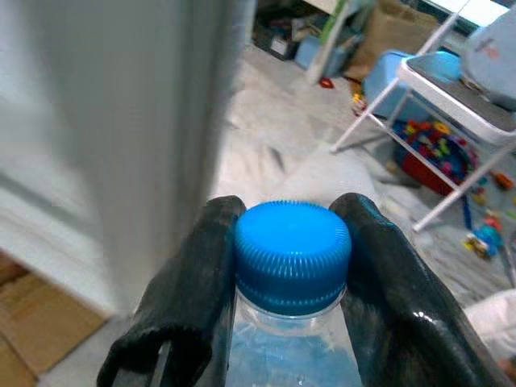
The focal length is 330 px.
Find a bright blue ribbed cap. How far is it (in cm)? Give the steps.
Location: (293, 252)
Edge pixels: (236, 255), (348, 262)
Span in the image = √((348 - 236)² + (262 - 255)²) = 112 px
Actual span ≈ 2.5 cm
Distance from the camera = focal length × actual span / span in the image = 330 × 2.5 / 112 = 7.4 cm
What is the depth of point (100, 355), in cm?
66.5
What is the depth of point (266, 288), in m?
0.070
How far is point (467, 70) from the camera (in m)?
0.945
